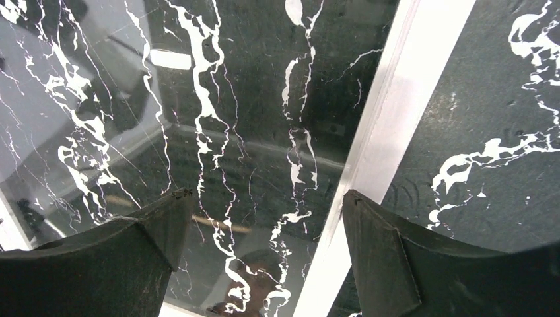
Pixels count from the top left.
Guess how far pixel (521, 35) is from the lens. I need it in cm. Reply in plain English.
Estimated at 12.0 cm.
From the camera, how far is pixel (192, 144), in cm? Reply in plain English.
It's 19.7 cm away.
Which object has the greater depth, pixel (177, 164) or pixel (512, 168)? Reply in plain English.
I'd go with pixel (177, 164).
